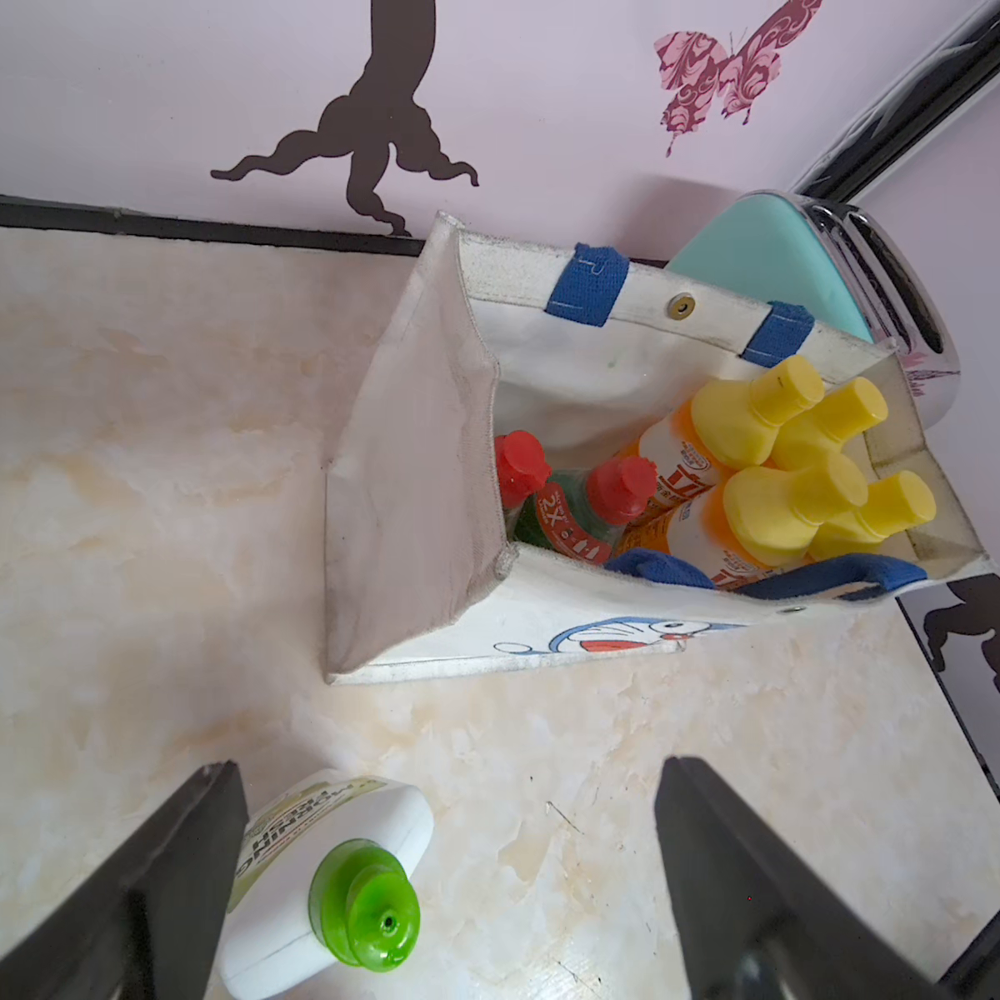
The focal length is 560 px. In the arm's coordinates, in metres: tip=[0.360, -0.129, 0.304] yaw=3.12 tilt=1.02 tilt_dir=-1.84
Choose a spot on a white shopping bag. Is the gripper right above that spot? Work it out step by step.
White shopping bag: pixel (532, 380)
Going straight down, the gripper lands at: (274, 802)
Gap right in the picture ≈ 0.104 m
Gap up in the picture ≈ 0.202 m
Picture right, in the arm's axes = (cos(yaw), sin(yaw)) = (cos(3.12), sin(3.12)) = (-1.000, 0.022)
Picture up, in the arm's axes = (-sin(yaw), cos(yaw)) = (-0.022, -1.000)
Move = gap right · picture right + gap up · picture up = 0.104 · (-1.000, 0.022) + 0.202 · (-0.022, -1.000) = (-0.108, -0.200) m
Target = tip + move = (0.360, -0.129) + (-0.108, -0.200) = (0.252, -0.329) m
Length of the move = √((-0.108)² + (-0.200)²) = 0.227 m
Lined up (within 0.02 m)? 0.227 ≥ 0.02, so no
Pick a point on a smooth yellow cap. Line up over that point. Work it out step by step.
Smooth yellow cap: pixel (787, 390)
Going straight down, the gripper lands at: (274, 802)
Gap right in the picture ≈ 0.217 m
Gap up in the picture ≈ 0.180 m
Picture right, in the arm's axes = (cos(yaw), sin(yaw)) = (cos(3.12), sin(3.12)) = (-1.000, 0.022)
Picture up, in the arm's axes = (-sin(yaw), cos(yaw)) = (-0.022, -1.000)
Move = gap right · picture right + gap up · picture up = 0.217 · (-1.000, 0.022) + 0.180 · (-0.022, -1.000) = (-0.221, -0.175) m
Target = tip + move = (0.360, -0.129) + (-0.221, -0.175) = (0.139, -0.304) m
Length of the move = √((-0.221)² + (-0.175)²) = 0.282 m
Lined up already (within 0.02 m)? 0.282 ≥ 0.02, so no
